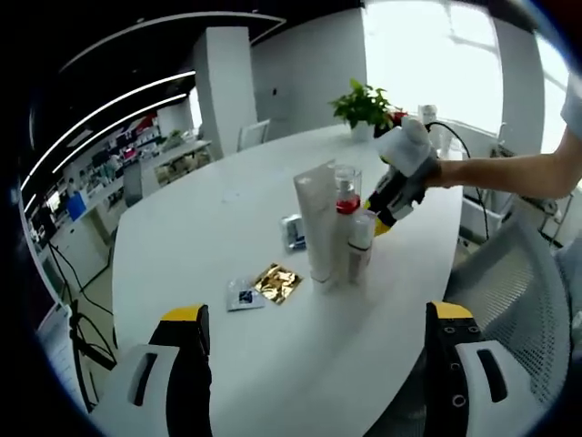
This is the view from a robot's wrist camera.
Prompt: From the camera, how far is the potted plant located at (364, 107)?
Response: I'd estimate 888 millimeters.

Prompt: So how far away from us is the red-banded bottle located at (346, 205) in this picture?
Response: I'd say 229 millimeters.

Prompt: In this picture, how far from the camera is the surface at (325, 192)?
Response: 195 millimeters or so.

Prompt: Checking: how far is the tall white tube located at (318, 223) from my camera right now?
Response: About 199 millimeters.

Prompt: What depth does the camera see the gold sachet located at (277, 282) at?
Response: It's about 299 millimeters away.

